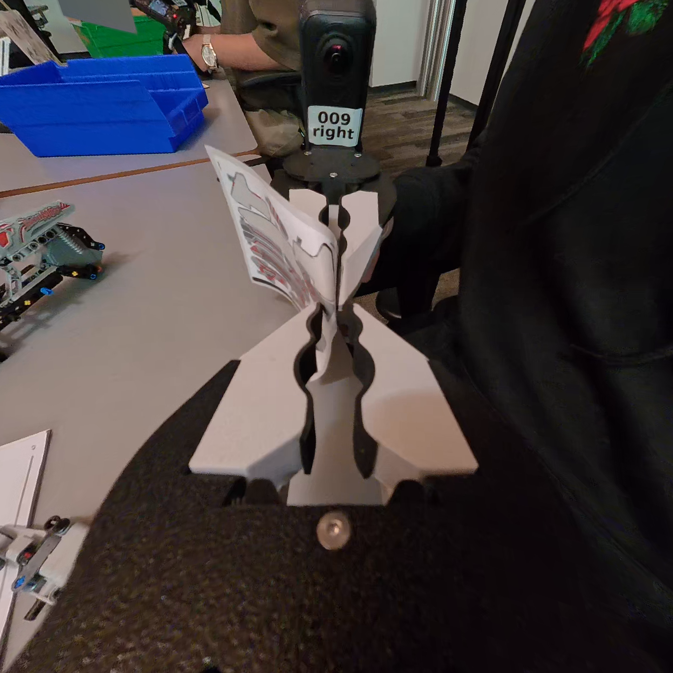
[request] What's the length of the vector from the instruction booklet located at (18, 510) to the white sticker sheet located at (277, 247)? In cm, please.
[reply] roughly 22.9 cm
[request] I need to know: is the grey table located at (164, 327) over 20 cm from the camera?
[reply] yes
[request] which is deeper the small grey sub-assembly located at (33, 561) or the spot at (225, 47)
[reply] the spot at (225, 47)
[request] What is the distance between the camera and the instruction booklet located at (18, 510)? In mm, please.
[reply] roughly 175 mm
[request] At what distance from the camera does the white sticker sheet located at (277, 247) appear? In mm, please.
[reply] roughly 133 mm
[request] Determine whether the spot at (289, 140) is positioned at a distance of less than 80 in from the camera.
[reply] yes
